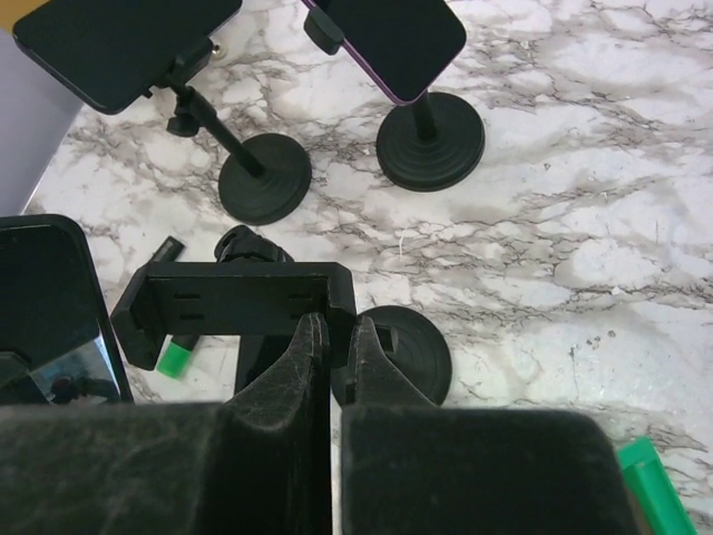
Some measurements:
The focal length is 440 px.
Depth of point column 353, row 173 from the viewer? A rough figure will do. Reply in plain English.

The distance from the camera to point column 353, row 173 comes out to 476 mm.

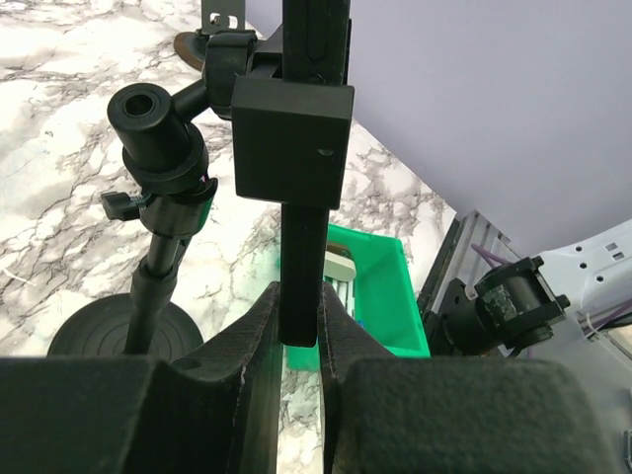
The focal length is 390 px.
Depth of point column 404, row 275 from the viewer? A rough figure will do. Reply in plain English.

The distance from the camera to point column 404, row 275 comes out to 411 mm.

